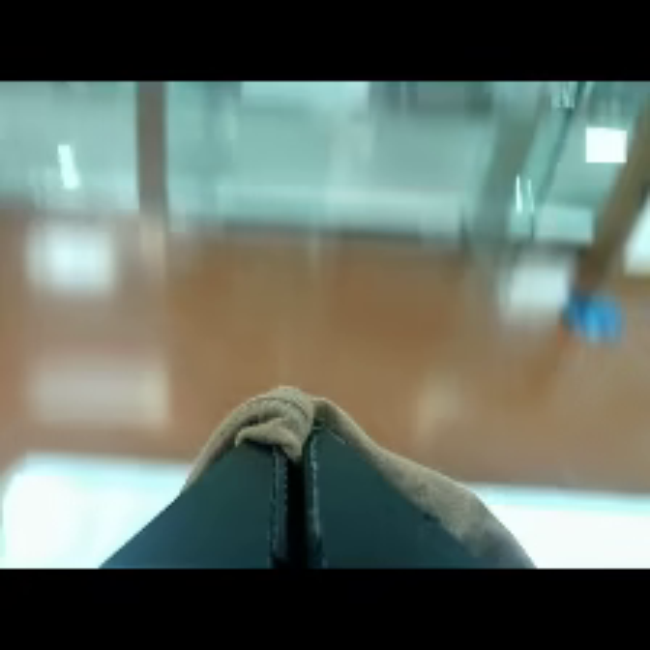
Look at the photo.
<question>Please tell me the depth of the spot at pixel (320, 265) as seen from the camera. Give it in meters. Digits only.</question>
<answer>1.282</answer>
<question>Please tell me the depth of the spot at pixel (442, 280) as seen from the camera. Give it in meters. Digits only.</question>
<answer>1.284</answer>
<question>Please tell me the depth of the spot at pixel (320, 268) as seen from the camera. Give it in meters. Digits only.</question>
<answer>1.275</answer>
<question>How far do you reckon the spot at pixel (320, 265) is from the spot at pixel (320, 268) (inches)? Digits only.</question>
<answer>0.4</answer>
